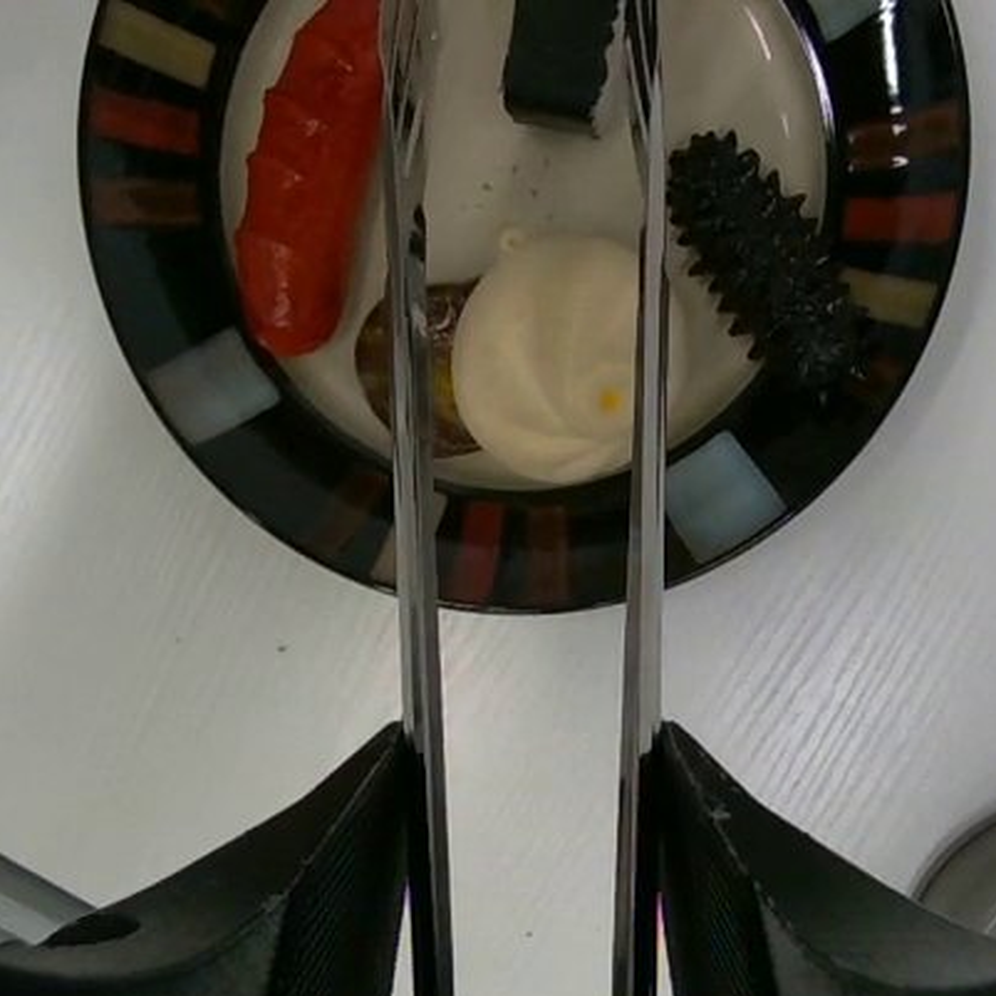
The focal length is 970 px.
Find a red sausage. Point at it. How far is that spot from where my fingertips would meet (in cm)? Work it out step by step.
Where the fingertips would meet: at (527, 735), depth: about 14.9 cm
Red sausage: at (313, 154), depth: about 23.7 cm
Forward = object depth - fingertip depth = 23.7 - 14.9 = 8.8 cm
Right of the fingertips: about -5.5 cm
Down from the fingertips: about -13.0 cm
Straight-line distance = sqrt(forward^2 + right^2 + down^2) = sqrt(8.8^2 + (-5.5)^2 + (-13.0)^2) = 16.6 cm
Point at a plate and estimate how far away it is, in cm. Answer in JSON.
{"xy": [841, 87], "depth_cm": 24.3}
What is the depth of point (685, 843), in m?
0.11
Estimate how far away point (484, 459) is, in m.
0.26
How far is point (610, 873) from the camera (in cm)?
29.4
